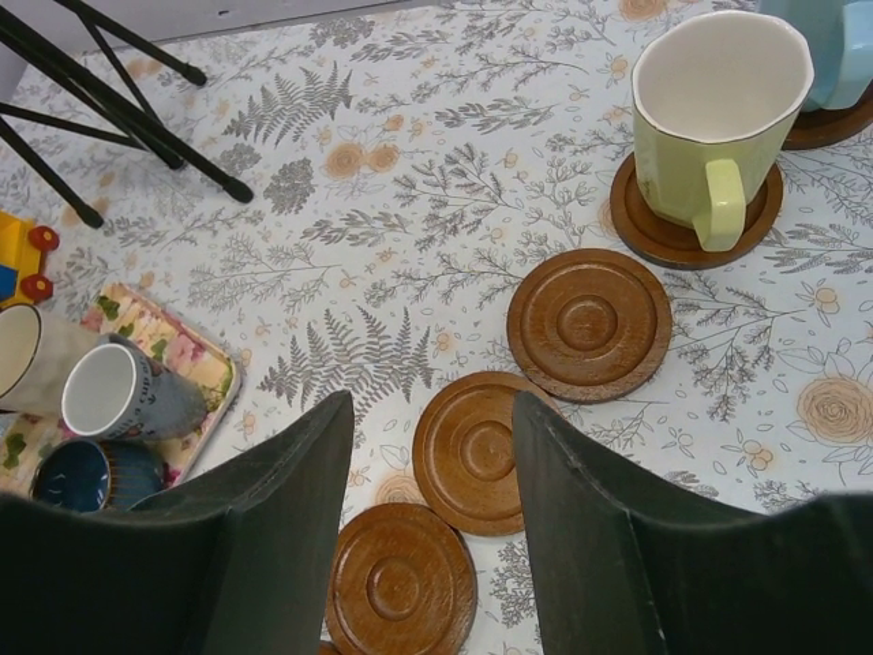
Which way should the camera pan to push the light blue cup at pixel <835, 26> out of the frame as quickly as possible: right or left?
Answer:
left
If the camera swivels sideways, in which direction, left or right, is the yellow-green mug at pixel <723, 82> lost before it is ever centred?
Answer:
left
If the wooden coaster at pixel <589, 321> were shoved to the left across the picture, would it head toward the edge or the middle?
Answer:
the middle
